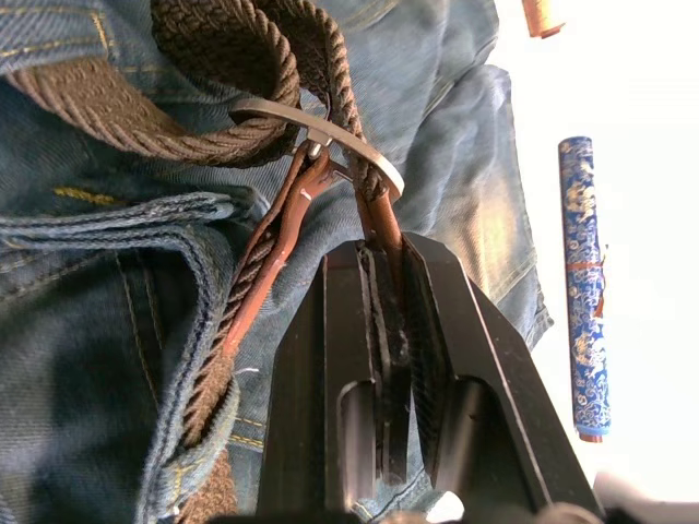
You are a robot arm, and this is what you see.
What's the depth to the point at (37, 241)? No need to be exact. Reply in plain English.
About 4 inches from the camera.

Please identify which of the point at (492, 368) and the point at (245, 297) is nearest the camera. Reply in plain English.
Looks like the point at (492, 368).

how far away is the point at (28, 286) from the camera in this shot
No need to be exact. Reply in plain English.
The point at (28, 286) sits about 4 inches away.

